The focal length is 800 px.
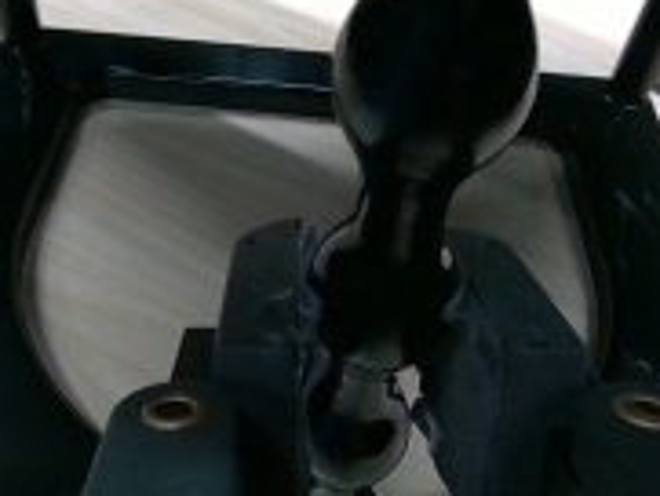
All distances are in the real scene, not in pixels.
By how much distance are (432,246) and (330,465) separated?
0.037 metres

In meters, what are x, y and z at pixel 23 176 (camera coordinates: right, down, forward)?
(-0.105, -0.024, 0.266)

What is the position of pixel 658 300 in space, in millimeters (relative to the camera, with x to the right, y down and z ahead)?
(106, 17, 261)

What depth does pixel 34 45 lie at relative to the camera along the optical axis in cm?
30.8

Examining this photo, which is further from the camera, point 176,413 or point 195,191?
point 195,191

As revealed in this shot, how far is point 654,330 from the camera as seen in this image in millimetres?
254

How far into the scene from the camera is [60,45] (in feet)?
1.035

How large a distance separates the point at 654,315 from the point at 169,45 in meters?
0.211

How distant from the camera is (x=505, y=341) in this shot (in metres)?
0.079

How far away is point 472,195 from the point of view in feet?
0.984

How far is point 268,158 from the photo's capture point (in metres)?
0.300

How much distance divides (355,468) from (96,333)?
148 mm

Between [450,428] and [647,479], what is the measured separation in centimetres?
2.9

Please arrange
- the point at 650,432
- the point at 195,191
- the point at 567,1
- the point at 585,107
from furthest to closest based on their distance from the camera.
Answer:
1. the point at 567,1
2. the point at 585,107
3. the point at 195,191
4. the point at 650,432

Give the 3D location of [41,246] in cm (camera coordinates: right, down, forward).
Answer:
(-9.5, -0.1, 25.8)

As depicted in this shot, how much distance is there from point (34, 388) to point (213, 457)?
0.538ft

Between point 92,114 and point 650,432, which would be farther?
point 92,114

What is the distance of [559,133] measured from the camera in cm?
31.9

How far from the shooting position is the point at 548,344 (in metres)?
0.079

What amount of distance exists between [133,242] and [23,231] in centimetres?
3.5

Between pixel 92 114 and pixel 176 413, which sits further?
pixel 92 114

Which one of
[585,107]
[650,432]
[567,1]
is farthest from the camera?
[567,1]

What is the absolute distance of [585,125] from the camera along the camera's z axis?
0.318m
